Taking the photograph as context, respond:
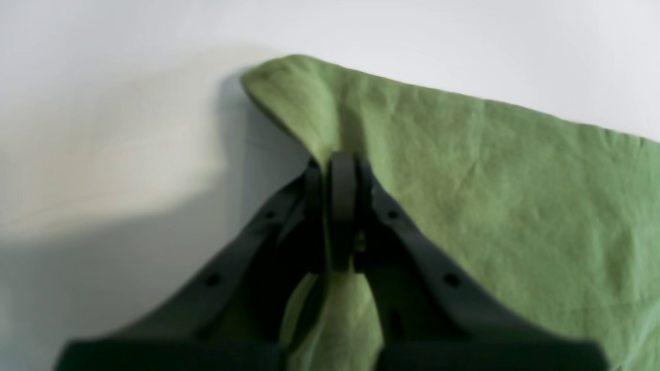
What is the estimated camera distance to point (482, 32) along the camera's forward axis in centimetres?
15.9

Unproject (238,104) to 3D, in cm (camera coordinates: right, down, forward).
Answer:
(-4.1, -3.5, 11.7)

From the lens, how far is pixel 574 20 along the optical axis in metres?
0.18

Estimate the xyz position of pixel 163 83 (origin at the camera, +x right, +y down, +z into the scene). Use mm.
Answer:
(-69, -42, 112)

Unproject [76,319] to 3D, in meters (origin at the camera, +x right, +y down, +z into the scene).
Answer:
(-0.085, 0.043, 0.090)

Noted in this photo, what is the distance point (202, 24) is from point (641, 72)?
281mm

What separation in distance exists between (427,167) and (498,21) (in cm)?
10.8

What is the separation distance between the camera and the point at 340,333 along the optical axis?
110 mm

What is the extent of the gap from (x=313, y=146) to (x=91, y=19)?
0.10 meters

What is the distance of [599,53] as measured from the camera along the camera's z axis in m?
0.18

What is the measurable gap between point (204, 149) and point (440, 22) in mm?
139

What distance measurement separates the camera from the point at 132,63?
0.363 feet

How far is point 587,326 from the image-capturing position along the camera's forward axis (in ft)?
0.46

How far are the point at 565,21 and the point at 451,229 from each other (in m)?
0.17

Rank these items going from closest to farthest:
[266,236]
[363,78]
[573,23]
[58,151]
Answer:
[266,236] < [58,151] < [363,78] < [573,23]

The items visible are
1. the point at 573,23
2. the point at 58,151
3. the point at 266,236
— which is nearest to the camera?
the point at 266,236

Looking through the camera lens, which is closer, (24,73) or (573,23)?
(24,73)

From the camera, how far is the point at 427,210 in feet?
0.42

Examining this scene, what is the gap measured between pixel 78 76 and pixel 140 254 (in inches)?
2.87

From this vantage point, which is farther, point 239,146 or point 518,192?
point 518,192

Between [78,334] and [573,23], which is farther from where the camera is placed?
[573,23]

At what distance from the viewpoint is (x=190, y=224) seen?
0.344 ft

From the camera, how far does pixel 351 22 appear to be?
13.9 cm
